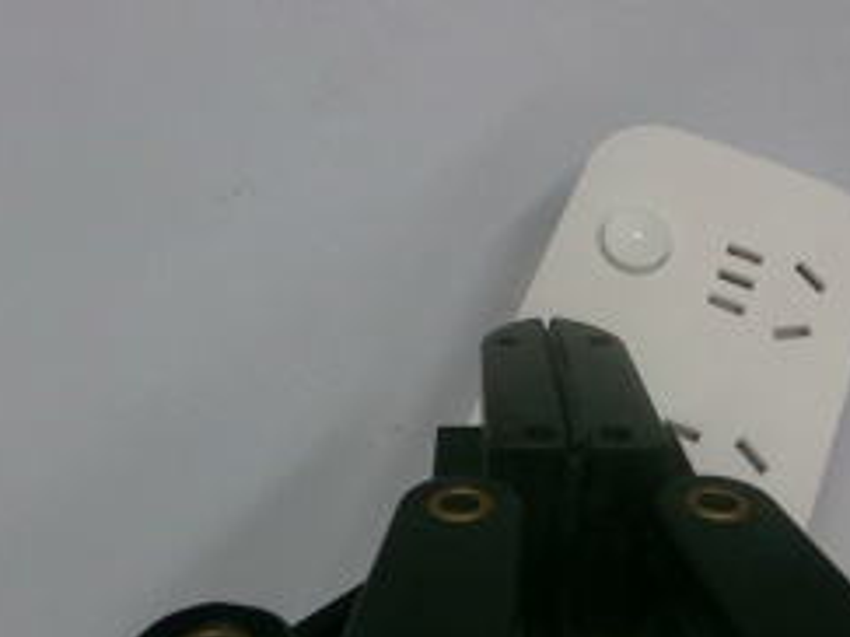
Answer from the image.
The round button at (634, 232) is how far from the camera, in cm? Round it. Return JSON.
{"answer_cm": 16}

